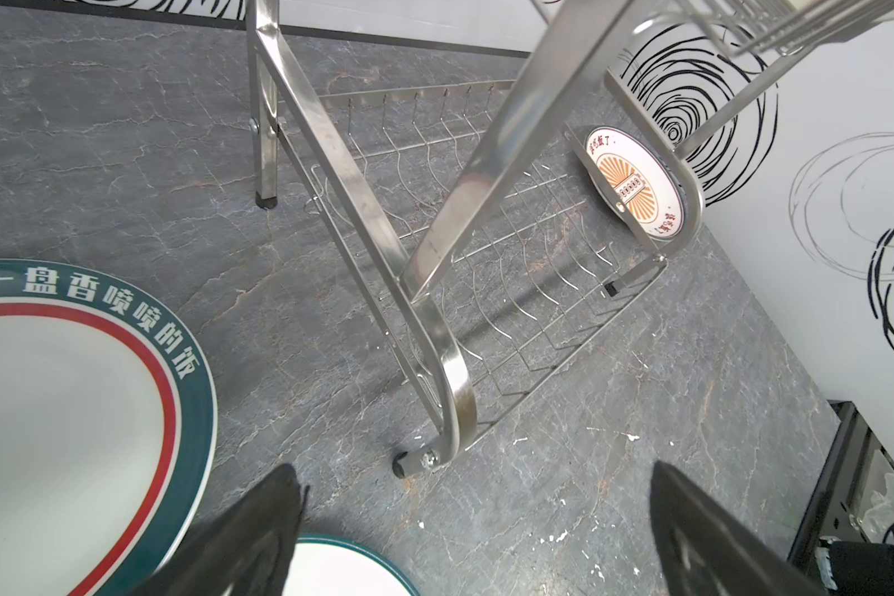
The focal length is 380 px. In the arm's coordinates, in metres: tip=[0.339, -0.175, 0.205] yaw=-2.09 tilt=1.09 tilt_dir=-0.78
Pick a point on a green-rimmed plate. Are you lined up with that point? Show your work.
Green-rimmed plate: at (61, 419)
Where the gripper would land if lowered vertically: (342, 507)
Error right in the image: about -0.155 m
Error up in the image: about 0.038 m
Image right, in the arm's axes = (cos(yaw), sin(yaw)) = (cos(-2.09), sin(-2.09)) = (-0.496, -0.868)
Image up, in the arm's axes = (-sin(yaw), cos(yaw)) = (0.868, -0.496)
Move = error right * image right + error up * image up = -0.155 * (-0.496, -0.868) + 0.038 * (0.868, -0.496) = (0.110, 0.116) m
Goal = tip + move = (0.339, -0.175) + (0.110, 0.116) = (0.449, -0.059) m
Length of the move = sqrt(0.110^2 + 0.116^2) = 0.160 m
Lined up (within 0.02 m)? 0.160 >= 0.02, so no
